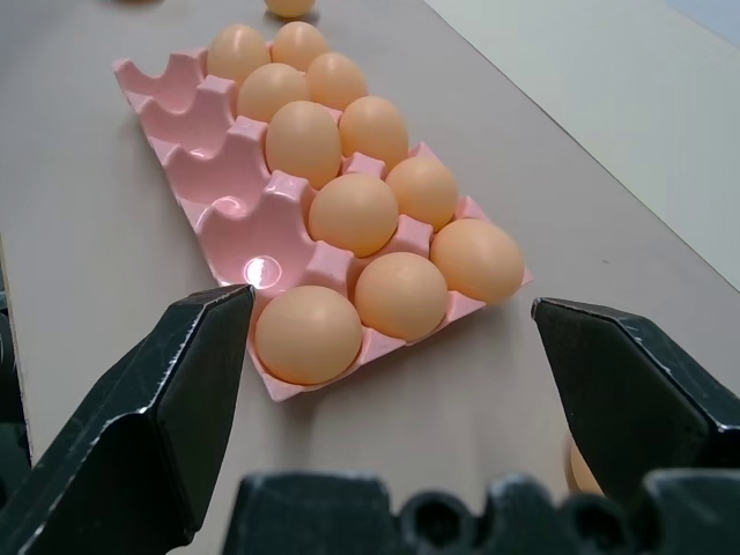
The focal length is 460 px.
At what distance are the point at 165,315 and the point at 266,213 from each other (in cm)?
14.9

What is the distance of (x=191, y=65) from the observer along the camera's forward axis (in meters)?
0.279

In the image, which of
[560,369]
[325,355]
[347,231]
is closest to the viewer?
[560,369]

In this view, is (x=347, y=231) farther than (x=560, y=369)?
Yes

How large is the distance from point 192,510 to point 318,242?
0.154 meters

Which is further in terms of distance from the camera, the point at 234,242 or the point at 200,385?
the point at 234,242

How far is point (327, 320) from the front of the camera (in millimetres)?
175

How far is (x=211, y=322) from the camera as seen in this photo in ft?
0.241

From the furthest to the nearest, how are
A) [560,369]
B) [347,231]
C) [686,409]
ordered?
[347,231] → [560,369] → [686,409]

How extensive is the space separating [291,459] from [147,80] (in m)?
0.233

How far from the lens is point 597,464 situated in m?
0.080

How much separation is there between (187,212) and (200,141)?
0.247 ft

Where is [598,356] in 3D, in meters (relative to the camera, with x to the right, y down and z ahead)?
(0.040, 0.014, 0.078)

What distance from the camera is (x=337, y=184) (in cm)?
21.8

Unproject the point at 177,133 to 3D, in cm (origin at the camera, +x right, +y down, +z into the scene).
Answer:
(-10.8, -8.2, 26.1)

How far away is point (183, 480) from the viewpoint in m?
0.062

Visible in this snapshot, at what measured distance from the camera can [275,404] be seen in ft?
0.627

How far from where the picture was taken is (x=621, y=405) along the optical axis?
0.072 metres

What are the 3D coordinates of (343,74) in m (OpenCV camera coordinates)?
(-0.012, -0.120, 0.270)

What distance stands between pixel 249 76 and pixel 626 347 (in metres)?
0.252

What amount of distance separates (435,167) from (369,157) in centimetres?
3.5

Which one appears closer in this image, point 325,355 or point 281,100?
point 325,355

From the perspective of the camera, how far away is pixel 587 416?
0.270 ft
